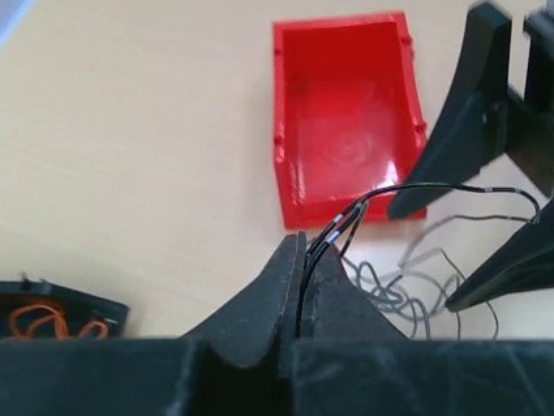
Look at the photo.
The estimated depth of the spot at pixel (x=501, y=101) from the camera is 24.3cm.
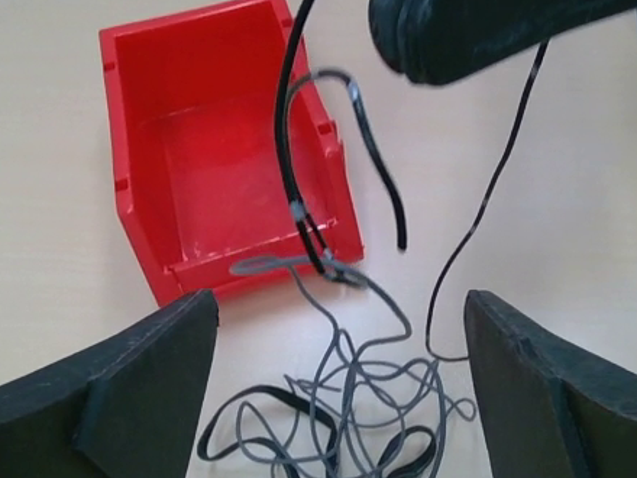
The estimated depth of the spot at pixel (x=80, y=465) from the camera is 8.0cm.
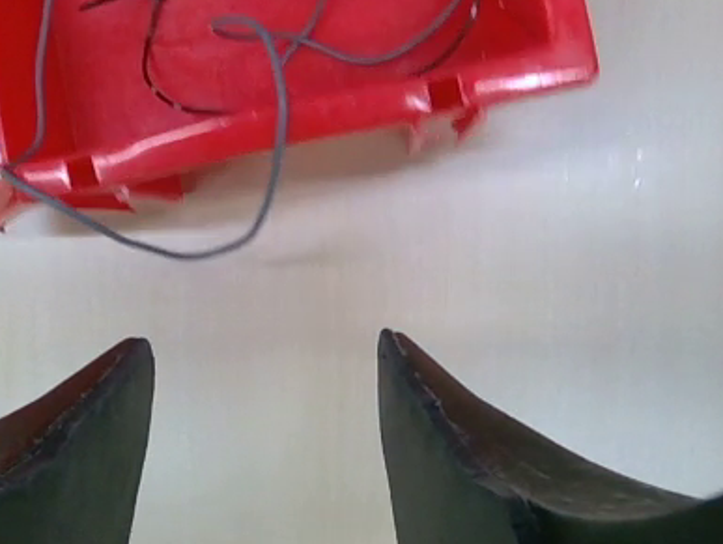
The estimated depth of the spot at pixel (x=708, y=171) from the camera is 24.9cm.
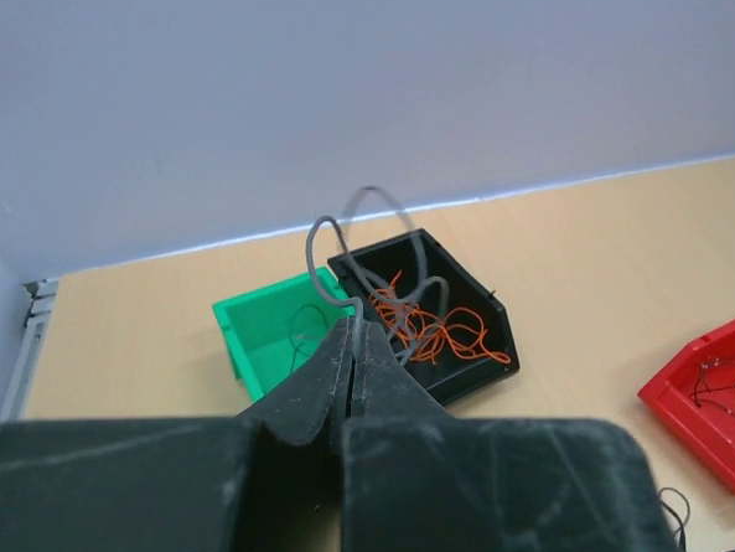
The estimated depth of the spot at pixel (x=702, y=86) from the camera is 66.7cm.
